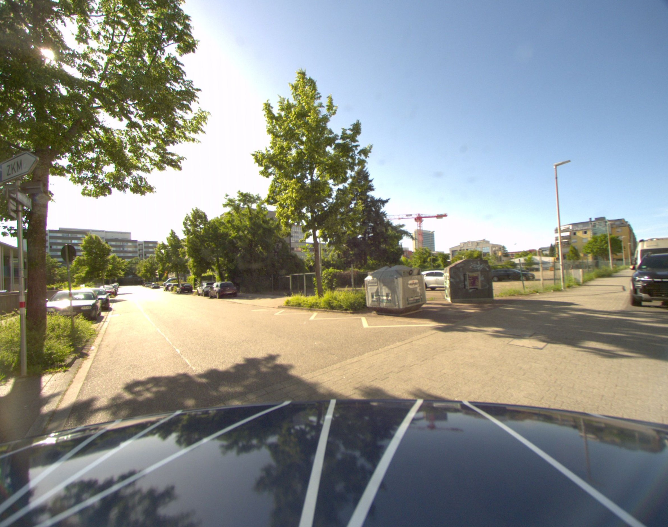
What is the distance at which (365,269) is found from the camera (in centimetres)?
4191

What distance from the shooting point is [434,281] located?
2051cm

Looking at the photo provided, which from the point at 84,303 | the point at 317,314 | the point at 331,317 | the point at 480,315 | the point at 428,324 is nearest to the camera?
the point at 428,324

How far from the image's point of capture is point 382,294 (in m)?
8.38

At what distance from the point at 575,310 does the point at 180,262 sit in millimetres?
46879

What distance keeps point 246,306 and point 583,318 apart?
52.1 feet

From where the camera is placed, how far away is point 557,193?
45.7 feet

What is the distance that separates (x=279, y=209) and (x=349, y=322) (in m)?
6.12

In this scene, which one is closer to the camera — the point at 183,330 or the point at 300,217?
the point at 183,330

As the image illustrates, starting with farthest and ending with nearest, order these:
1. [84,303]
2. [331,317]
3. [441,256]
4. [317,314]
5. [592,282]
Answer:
[441,256]
[592,282]
[84,303]
[317,314]
[331,317]

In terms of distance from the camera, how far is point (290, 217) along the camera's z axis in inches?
392

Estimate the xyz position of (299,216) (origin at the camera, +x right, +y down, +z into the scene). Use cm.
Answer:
(-151, -202, 1119)

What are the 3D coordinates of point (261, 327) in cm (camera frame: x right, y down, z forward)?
(-240, 211, 836)

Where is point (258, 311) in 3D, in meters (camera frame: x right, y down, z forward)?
(-3.98, 2.52, 13.36)

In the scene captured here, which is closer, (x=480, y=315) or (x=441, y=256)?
(x=480, y=315)

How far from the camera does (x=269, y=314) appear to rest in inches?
468

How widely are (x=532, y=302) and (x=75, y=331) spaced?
609 inches

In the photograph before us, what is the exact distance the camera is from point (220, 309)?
15.1 m

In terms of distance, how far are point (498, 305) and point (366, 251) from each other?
107 ft

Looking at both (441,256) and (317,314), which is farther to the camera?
(441,256)

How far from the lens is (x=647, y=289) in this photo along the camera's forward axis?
745 centimetres

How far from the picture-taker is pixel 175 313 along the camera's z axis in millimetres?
13900

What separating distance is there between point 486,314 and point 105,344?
11.5 metres
